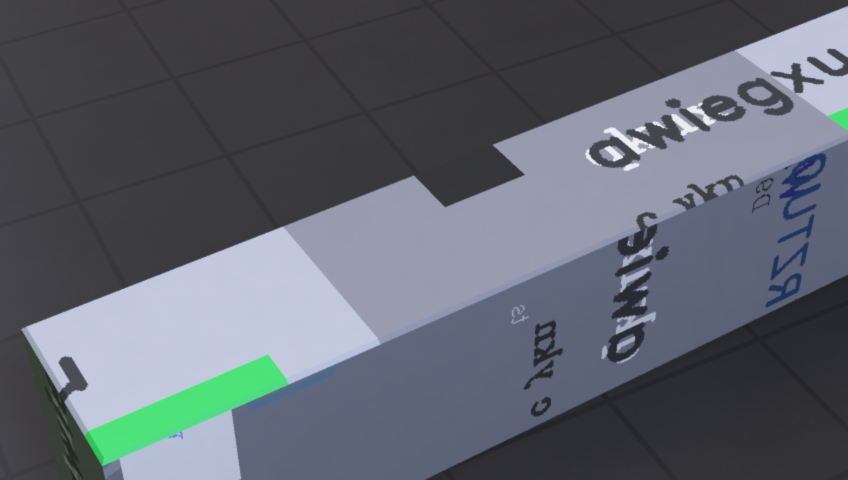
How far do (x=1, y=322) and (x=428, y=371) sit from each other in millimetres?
111

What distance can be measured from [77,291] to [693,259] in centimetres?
14.0

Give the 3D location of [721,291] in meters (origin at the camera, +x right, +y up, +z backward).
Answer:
(0.063, -0.011, -0.318)

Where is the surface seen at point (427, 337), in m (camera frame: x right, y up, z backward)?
(0.001, -0.018, -0.273)

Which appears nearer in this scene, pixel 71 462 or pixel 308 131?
pixel 71 462

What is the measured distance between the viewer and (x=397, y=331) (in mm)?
269

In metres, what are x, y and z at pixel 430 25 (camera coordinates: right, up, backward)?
(0.002, 0.061, -0.426)

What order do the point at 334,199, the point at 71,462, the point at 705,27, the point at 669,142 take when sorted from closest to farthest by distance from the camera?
1. the point at 71,462
2. the point at 669,142
3. the point at 334,199
4. the point at 705,27

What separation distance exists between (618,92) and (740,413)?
0.12 meters

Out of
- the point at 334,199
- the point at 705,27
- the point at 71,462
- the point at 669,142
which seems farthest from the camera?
the point at 705,27

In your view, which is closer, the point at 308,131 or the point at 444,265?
the point at 444,265

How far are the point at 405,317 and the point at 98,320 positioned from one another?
0.06 metres

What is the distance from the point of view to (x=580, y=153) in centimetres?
30.8

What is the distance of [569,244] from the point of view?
286mm

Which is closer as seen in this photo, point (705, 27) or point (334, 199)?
point (334, 199)

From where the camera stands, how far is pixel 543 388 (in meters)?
0.30

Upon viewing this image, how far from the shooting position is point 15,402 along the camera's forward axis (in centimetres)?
31.7

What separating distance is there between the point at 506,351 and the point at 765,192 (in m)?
0.07

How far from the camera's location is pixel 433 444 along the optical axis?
0.962ft

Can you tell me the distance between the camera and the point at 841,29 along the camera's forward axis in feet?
1.12

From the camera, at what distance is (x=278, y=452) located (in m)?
0.27

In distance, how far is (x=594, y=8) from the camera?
1.417 feet

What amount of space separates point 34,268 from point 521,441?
0.12m
